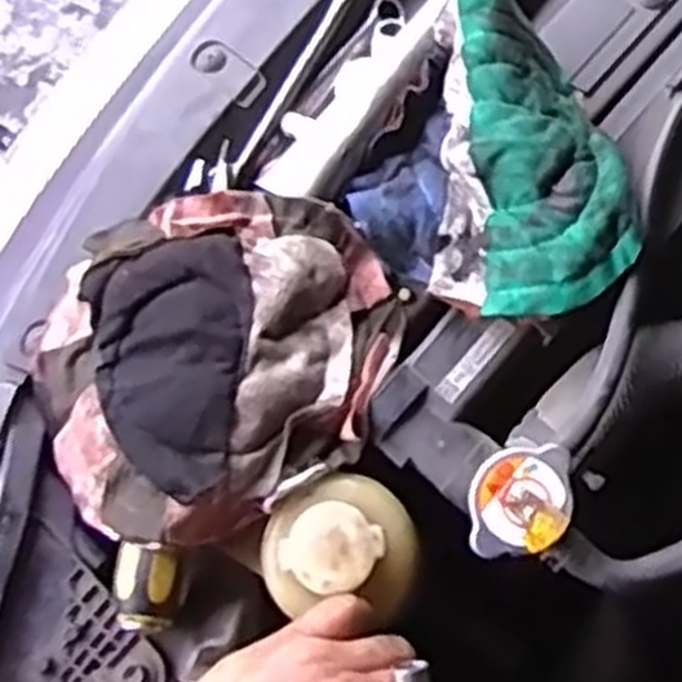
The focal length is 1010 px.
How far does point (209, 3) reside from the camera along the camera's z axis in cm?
60.5

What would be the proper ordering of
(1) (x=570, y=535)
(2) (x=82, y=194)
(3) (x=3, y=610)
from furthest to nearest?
(2) (x=82, y=194) → (3) (x=3, y=610) → (1) (x=570, y=535)

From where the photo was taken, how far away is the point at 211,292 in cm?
49.9

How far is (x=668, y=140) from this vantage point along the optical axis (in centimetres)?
49.2

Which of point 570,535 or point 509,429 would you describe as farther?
point 509,429

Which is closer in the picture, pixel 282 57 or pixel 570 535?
pixel 570 535

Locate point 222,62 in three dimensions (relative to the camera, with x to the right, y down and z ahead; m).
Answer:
(-0.069, -0.162, 0.583)

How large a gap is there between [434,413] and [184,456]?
0.390 ft

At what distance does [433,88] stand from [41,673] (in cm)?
34.3

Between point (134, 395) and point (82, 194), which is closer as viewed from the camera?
point (134, 395)

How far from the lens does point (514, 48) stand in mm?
503

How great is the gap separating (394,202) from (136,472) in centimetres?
17.9

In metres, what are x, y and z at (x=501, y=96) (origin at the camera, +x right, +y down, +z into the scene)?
(0.080, -0.122, 0.492)

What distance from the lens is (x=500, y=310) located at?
476 mm

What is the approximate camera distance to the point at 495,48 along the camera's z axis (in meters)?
0.500

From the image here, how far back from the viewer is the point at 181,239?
1.676 ft

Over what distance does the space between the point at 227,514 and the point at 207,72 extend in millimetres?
253

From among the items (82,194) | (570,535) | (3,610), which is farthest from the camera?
(82,194)

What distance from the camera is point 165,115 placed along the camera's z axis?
22.75 inches

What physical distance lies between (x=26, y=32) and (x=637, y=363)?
169.3cm

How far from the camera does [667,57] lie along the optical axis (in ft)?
1.741

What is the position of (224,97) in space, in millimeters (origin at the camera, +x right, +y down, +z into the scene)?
(-66, -139, 572)
